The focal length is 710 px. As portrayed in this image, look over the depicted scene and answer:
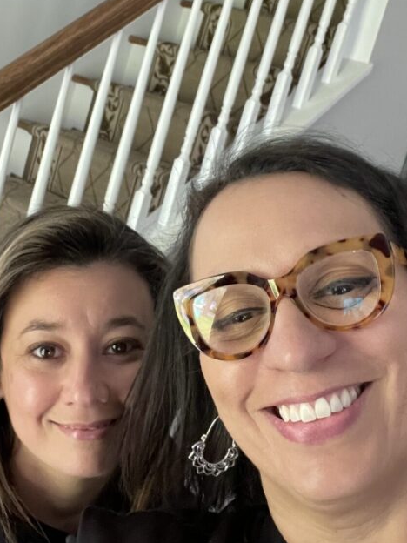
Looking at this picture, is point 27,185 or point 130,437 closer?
point 130,437

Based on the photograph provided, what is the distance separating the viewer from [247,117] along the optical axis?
235 cm

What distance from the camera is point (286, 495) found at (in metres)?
0.85

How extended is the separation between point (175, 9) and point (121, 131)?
769 millimetres

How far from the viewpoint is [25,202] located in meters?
2.76

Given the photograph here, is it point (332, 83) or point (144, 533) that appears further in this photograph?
point (332, 83)

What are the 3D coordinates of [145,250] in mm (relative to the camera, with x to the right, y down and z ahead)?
(-99, -37, 1222)

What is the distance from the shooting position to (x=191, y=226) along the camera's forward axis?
98 cm

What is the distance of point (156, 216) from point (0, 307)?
1.17m

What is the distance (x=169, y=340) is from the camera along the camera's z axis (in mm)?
1012

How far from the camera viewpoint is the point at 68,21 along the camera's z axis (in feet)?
10.8

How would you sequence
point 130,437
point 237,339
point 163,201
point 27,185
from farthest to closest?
point 27,185
point 163,201
point 130,437
point 237,339

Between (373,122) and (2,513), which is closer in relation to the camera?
(2,513)

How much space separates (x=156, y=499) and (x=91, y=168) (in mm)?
1963

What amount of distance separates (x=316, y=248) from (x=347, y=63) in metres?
2.01

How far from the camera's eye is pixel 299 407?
78cm

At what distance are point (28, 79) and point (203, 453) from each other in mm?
1113

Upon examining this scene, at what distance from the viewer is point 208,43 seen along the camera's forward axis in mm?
3355

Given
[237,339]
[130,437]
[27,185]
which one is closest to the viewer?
[237,339]

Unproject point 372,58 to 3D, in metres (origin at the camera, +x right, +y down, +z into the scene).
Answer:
(0.63, -0.79, 2.63)

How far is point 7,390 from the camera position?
112cm

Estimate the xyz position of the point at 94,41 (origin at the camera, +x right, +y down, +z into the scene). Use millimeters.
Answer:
(-283, -596, 1833)

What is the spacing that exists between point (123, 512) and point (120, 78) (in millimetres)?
2674
